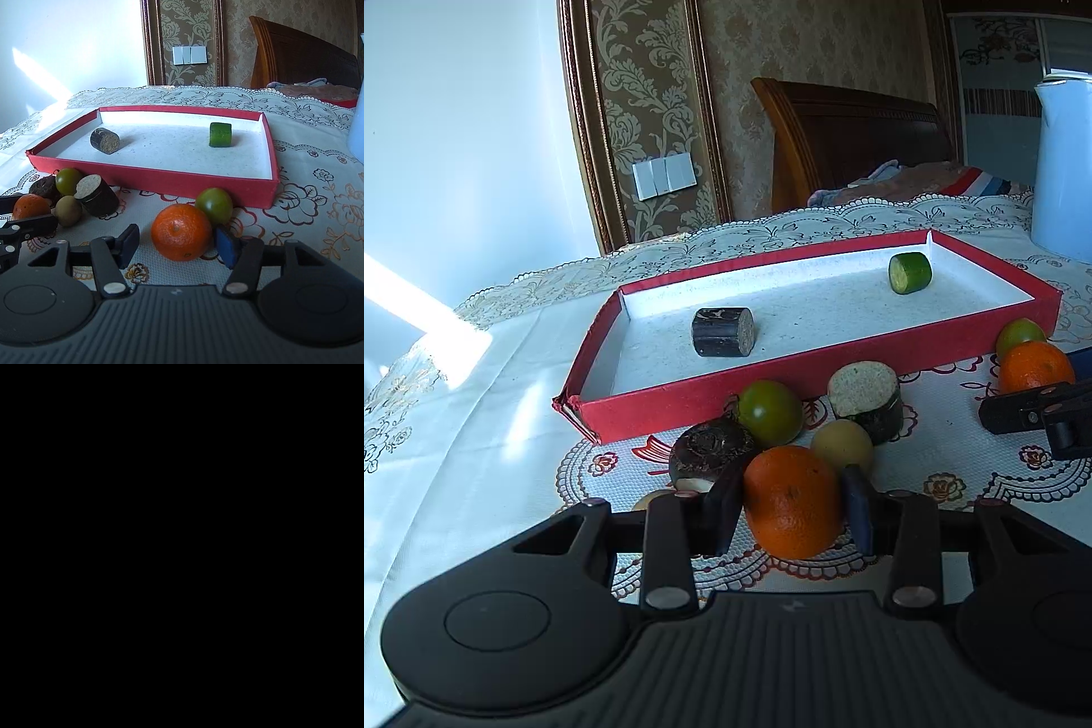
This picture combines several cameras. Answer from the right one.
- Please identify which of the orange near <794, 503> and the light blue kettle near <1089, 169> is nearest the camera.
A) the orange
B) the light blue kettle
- A)
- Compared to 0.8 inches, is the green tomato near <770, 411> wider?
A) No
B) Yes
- B)
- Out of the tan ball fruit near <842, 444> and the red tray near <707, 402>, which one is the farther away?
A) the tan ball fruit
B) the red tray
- B)
